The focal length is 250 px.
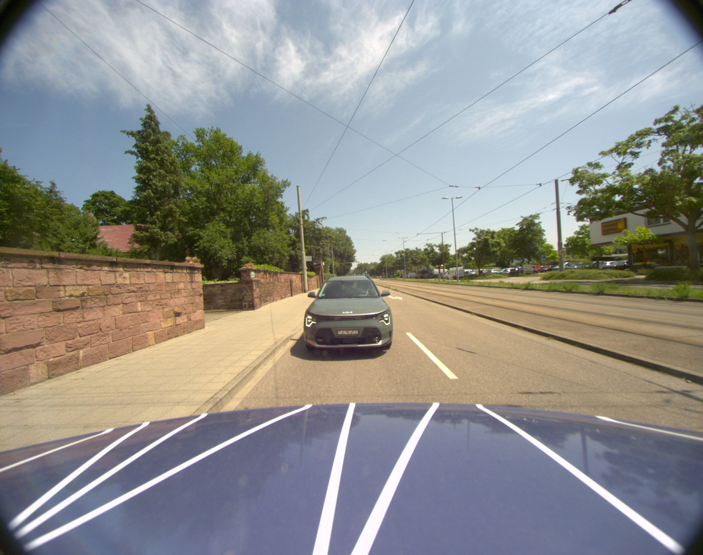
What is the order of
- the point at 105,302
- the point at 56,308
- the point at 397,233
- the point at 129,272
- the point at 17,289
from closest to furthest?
the point at 17,289 → the point at 56,308 → the point at 105,302 → the point at 129,272 → the point at 397,233

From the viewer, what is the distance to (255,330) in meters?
7.86

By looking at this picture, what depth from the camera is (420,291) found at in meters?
21.9

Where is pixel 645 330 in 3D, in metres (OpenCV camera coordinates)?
(6.92, 1.19, 5.84)

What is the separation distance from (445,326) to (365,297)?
3.09 meters

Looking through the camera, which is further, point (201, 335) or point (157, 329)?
point (201, 335)

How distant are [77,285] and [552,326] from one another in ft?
35.0

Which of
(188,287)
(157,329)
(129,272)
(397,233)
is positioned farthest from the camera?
(397,233)

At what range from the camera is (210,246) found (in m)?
23.5

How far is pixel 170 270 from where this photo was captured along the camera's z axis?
6264 millimetres

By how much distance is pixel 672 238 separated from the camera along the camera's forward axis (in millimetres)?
23538

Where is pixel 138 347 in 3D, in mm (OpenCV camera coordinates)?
(-4604, 1444, 5315)

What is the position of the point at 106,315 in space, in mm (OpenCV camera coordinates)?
(-4634, 657, 4639)

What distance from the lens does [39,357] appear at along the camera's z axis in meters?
3.64

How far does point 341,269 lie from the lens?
76.4 metres

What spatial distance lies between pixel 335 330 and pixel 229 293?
9.91 metres

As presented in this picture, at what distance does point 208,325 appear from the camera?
9.33 metres

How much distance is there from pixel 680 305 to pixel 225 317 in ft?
56.0

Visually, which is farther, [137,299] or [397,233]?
[397,233]

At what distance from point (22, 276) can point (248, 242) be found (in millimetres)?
28342

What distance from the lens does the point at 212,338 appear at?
270 inches

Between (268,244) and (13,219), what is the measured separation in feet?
75.8

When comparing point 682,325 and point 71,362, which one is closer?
point 71,362
